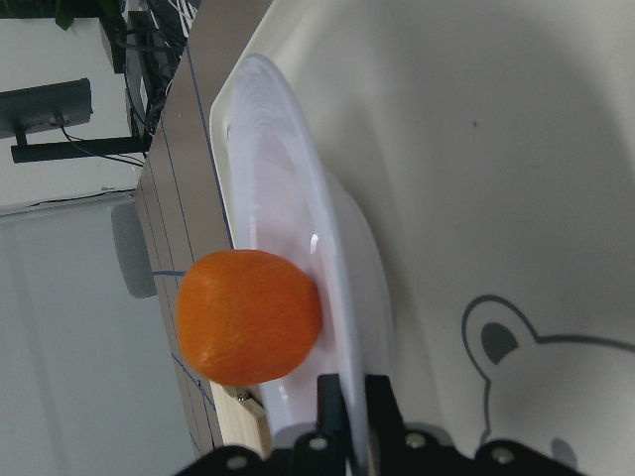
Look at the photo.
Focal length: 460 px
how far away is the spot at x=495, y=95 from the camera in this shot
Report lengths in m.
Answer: around 0.141 m
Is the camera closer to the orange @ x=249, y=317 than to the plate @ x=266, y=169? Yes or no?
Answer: yes
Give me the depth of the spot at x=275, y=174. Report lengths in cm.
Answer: around 23.8 cm
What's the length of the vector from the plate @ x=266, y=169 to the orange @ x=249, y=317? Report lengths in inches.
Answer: around 3.7 in
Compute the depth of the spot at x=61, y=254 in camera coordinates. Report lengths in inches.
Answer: around 82.6 in
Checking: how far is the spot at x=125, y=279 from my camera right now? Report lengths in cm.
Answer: around 192.6 cm
